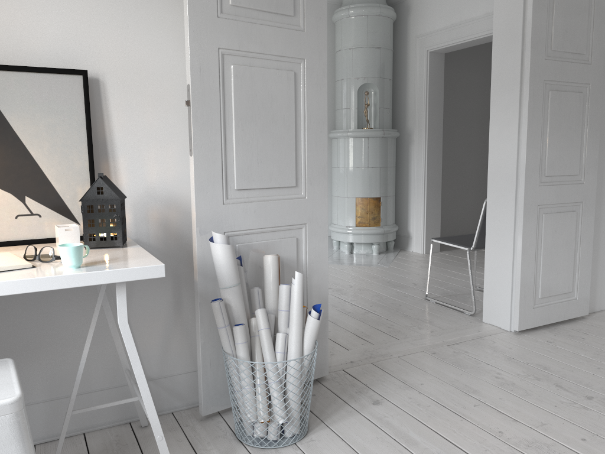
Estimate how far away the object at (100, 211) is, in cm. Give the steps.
Endpoints: (102, 175), (104, 247)
Actual size: about 24.5 cm
Apparent size = sqrt((104 - 102)^2 + (247 - 175)^2) = 72 px
Focal length: about 520 px
Distance from the camera = focal length * actual size / apparent size = 520 * 24.5 / 72 = 176.9 cm
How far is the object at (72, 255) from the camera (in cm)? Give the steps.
Endpoints: (58, 249), (89, 249)
Actual size: about 8.5 cm
Apparent size = 89 - 58 = 31 px
Distance from the camera = focal length * actual size / apparent size = 520 * 8.5 / 31 = 142.6 cm
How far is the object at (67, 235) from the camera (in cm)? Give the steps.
Endpoints: (55, 235), (79, 235)
Actual size: about 8.3 cm
Apparent size = 79 - 55 = 24 px
Distance from the camera = focal length * actual size / apparent size = 520 * 8.3 / 24 = 179.8 cm
